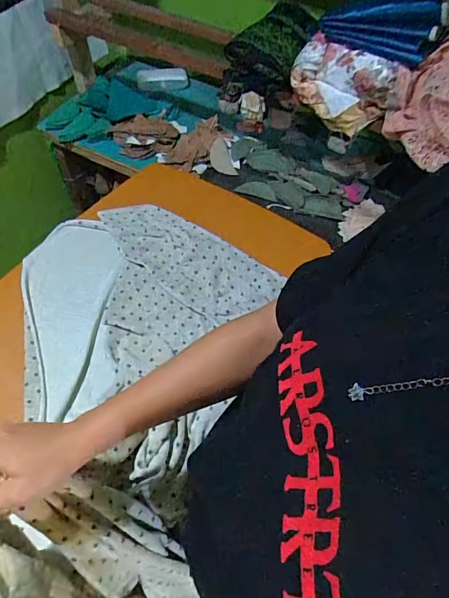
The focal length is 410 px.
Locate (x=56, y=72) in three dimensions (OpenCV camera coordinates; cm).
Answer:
(-46.2, -62.4, 111.6)

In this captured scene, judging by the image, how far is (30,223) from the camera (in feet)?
4.232

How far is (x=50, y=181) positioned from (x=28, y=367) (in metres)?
0.805

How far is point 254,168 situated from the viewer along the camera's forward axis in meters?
1.046

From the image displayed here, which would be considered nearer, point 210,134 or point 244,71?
point 244,71

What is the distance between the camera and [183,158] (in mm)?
1053

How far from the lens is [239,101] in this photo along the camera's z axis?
1114 mm

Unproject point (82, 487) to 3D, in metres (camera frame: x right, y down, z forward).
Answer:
(-0.143, 0.191, 0.410)

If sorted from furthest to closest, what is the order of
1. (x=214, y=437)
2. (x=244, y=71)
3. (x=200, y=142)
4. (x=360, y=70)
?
(x=200, y=142)
(x=244, y=71)
(x=360, y=70)
(x=214, y=437)

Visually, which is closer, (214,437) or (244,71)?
(214,437)

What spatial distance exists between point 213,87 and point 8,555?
1186 mm

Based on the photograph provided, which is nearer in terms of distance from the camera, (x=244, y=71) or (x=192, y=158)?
(x=244, y=71)

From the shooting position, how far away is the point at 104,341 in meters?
0.672

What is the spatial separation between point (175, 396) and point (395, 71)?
0.646m

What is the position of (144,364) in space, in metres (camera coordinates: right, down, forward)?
(-0.127, 0.105, 0.648)

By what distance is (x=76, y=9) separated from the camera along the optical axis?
3.269ft

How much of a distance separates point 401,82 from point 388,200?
13.12 inches

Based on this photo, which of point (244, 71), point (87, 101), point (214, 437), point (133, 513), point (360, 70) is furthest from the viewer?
point (87, 101)

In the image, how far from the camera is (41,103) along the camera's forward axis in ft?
3.894

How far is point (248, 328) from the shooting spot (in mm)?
410

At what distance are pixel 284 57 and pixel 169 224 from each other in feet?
1.258

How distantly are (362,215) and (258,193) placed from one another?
0.832 feet

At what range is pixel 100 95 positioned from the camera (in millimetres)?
1165
